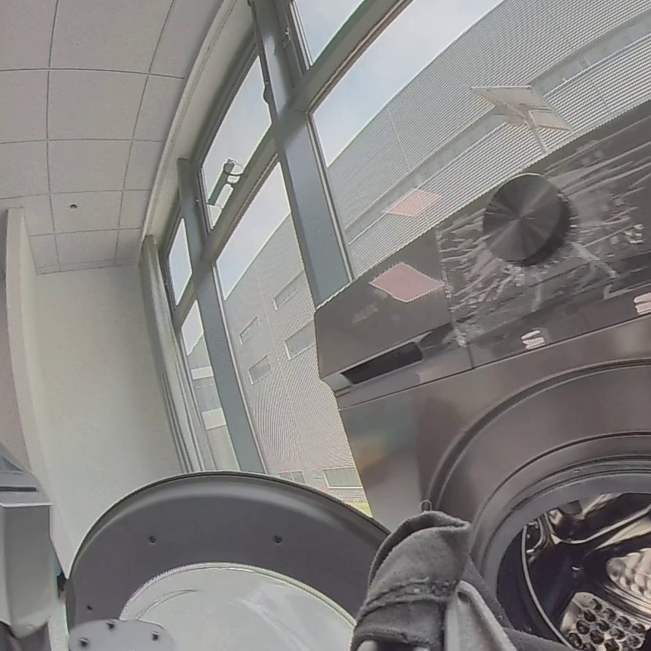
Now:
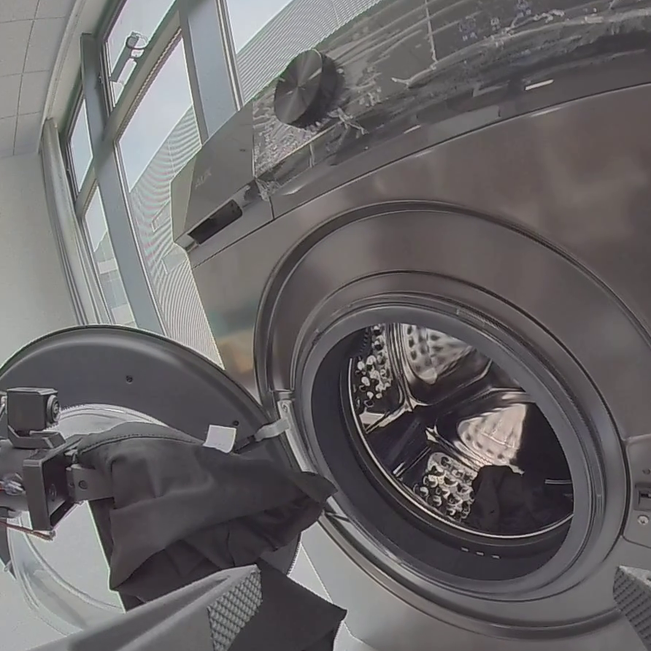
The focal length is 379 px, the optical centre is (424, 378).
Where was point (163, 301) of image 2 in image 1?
[256, 408]
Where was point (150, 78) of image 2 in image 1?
[247, 202]
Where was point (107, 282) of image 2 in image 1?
[200, 387]
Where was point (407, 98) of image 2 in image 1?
out of view
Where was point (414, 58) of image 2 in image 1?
out of view
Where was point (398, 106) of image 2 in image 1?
out of view
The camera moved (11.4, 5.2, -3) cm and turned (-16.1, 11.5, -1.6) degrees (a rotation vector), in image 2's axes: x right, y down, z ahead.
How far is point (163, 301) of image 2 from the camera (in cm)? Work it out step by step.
Same point in image 1: (256, 408)
Lens distortion: too large to triangulate
Depth by eye ≈ 200.3 cm
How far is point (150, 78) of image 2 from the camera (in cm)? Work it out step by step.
Same point in image 1: (247, 202)
Lens distortion: too large to triangulate
Depth by eye ≈ 137.3 cm
